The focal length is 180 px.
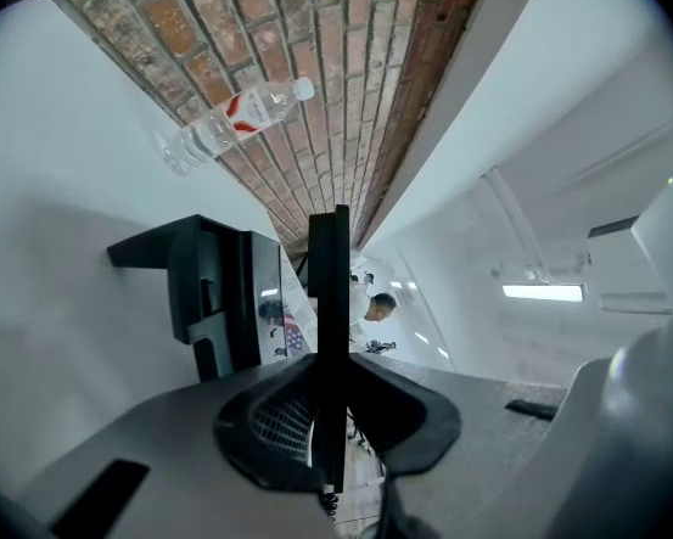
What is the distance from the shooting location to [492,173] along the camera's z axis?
4.967 ft

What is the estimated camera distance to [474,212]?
7.487ft

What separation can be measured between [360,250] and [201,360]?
306.1cm

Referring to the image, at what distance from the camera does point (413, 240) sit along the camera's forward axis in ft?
10.425

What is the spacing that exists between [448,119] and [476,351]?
411.8 centimetres

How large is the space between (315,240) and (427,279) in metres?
3.526

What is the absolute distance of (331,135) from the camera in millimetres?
499

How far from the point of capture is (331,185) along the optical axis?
0.814 meters

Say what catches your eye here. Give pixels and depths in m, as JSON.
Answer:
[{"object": "handset", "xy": [329, 284], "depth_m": 0.095}]

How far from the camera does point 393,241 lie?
10.718 ft

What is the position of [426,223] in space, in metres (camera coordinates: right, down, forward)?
(1.610, -0.819, 3.068)

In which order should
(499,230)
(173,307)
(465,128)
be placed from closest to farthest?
(173,307) → (465,128) → (499,230)

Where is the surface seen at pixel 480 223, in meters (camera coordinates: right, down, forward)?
(2.092, -0.661, 2.270)

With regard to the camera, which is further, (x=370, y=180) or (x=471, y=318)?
(x=471, y=318)

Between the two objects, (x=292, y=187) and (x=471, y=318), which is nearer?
(x=292, y=187)

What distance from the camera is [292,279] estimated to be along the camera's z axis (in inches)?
17.78

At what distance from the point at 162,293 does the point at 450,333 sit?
13.200 feet

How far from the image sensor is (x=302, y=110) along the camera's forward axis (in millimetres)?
361
